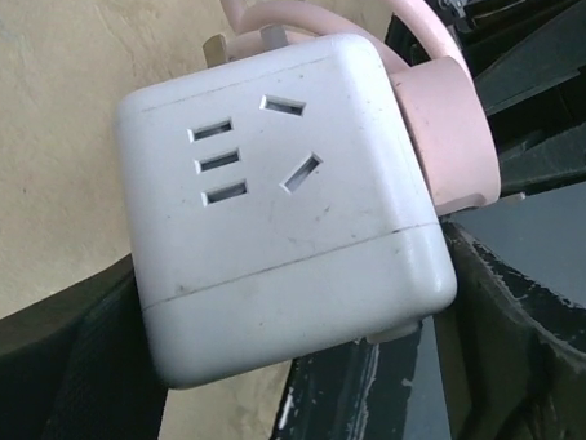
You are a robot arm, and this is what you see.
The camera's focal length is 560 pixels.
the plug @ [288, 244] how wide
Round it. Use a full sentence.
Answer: To grasp the plug @ [288, 244], the gripper must open about 0.05 metres.
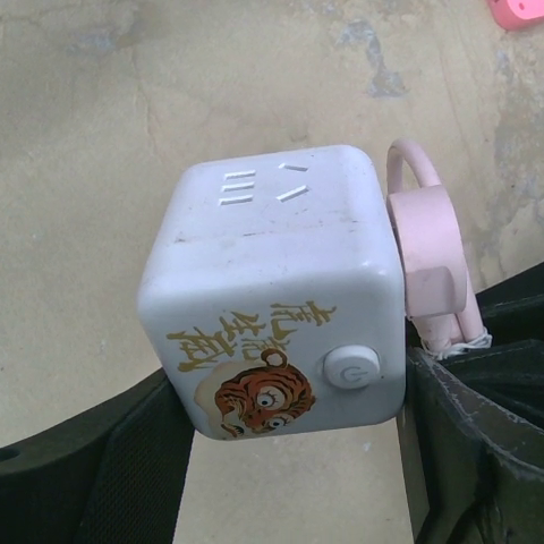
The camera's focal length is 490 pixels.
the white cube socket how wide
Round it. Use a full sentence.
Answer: To grasp the white cube socket, the gripper must open about 0.05 metres.
